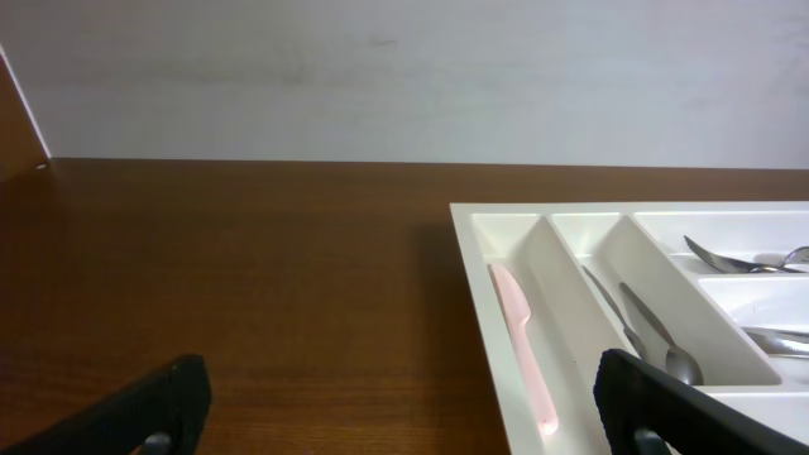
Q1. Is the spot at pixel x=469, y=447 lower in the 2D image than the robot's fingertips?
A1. Yes.

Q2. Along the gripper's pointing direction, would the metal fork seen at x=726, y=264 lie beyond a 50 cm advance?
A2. no

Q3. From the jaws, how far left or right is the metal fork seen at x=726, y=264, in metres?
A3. The lateral move that lines the hand up with the metal fork seen at x=726, y=264 is 0.31 m to the right.

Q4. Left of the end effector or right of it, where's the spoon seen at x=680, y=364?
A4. To line up with the spoon seen at x=680, y=364, the gripper must shift right.

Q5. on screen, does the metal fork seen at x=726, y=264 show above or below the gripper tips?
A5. In the photo, the metal fork seen at x=726, y=264 is above the gripper tips.

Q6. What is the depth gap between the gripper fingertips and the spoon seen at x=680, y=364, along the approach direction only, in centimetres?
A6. Looking down the gripper's axis, the fingertips are behind the spoon seen at x=680, y=364 by 16 cm.

